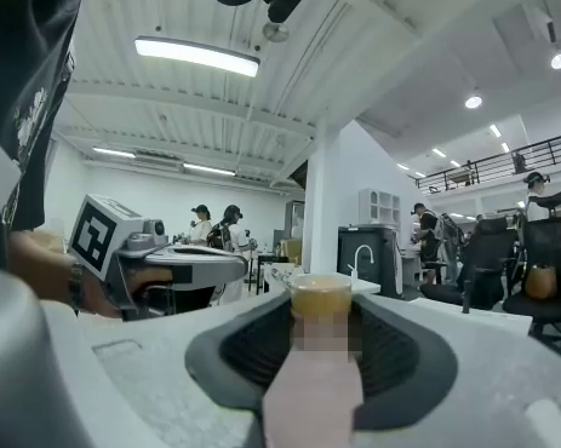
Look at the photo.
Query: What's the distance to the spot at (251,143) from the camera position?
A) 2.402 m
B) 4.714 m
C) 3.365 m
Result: C
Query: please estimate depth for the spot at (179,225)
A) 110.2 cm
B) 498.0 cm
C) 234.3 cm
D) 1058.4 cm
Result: B
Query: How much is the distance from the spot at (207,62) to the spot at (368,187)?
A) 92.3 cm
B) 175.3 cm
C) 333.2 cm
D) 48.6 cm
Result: C
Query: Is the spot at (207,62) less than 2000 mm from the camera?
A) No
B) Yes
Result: B
